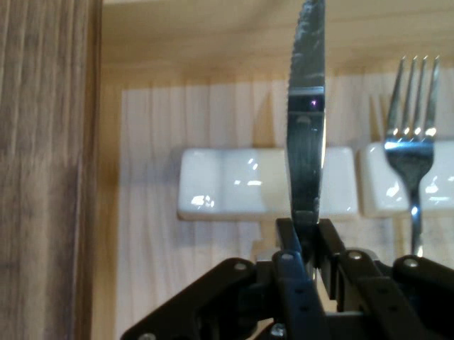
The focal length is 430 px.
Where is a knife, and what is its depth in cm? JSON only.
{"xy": [305, 149], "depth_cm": 16.0}
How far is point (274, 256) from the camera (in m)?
0.14
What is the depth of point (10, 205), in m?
0.18
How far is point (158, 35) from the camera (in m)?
0.26
